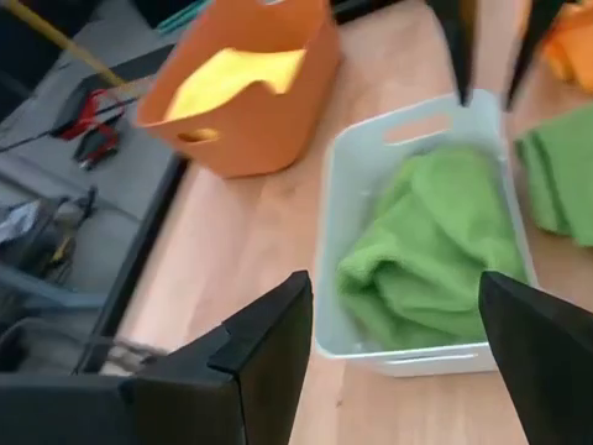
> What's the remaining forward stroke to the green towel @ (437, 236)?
About 16.8 cm.
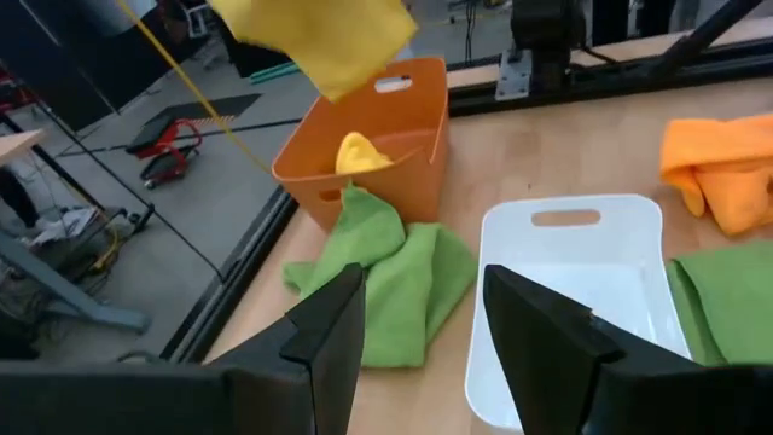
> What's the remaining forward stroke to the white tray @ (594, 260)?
About 24.6 cm.
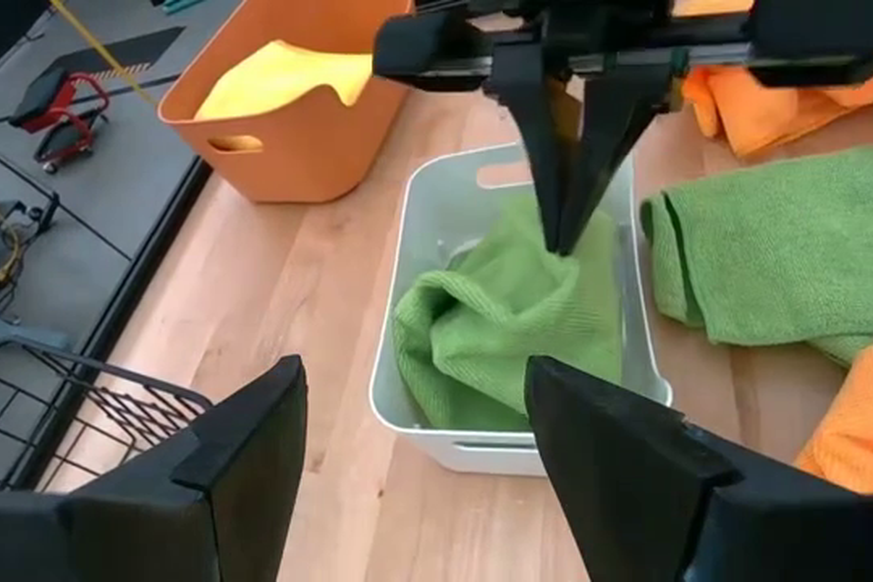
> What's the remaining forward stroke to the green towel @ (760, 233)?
About 21.0 cm.
